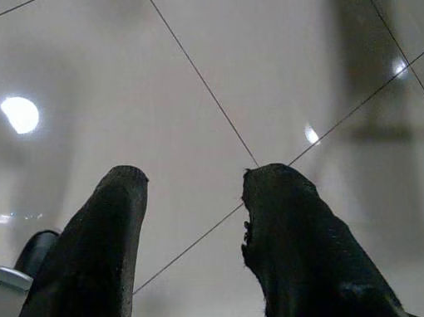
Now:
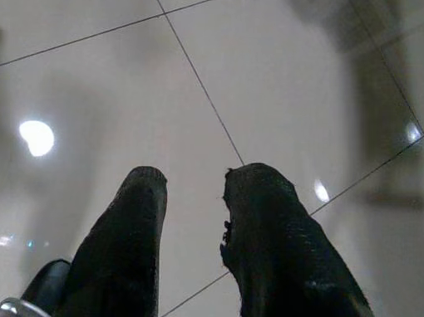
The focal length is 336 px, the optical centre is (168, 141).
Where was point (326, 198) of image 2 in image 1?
[313, 140]
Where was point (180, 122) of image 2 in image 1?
[158, 77]
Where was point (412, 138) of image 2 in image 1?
[397, 70]
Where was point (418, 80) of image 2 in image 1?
[401, 9]
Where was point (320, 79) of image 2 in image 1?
[300, 18]
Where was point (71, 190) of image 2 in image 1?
[51, 159]
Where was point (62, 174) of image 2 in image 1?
[40, 144]
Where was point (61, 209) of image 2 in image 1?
[44, 179]
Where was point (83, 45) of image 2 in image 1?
[44, 4]
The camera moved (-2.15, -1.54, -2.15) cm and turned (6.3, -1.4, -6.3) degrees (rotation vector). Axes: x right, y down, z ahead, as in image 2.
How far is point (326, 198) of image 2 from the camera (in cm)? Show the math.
Match in image 1: (313, 140)
Lens distortion: small
Without the rotation = (313, 140) rotated by (-6.3, 1.4, 6.3) degrees = (321, 194)
Shift in x = 321 − 326 = -5 px, too small to triangulate
Depth by eye ≈ 84.8 cm
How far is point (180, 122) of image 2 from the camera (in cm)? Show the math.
Match in image 1: (158, 77)
Lens distortion: small
Without the rotation = (158, 77) rotated by (-6.3, 1.4, 6.3) degrees = (171, 114)
Shift in x = 171 − 180 = -9 px, too small to triangulate
Depth by eye ≈ 75.1 cm
